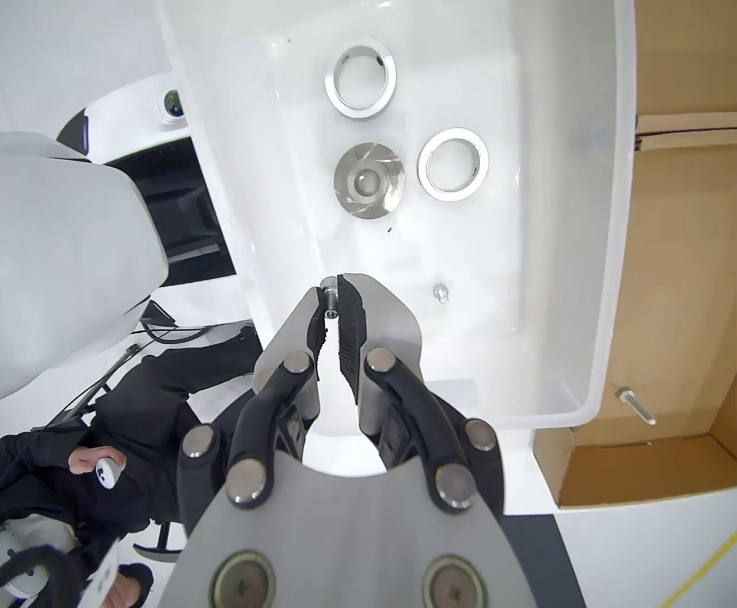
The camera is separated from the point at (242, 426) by 2.7 inches.
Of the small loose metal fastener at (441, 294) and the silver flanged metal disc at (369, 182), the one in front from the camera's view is the silver flanged metal disc.
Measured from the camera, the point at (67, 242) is 9.1 inches away.
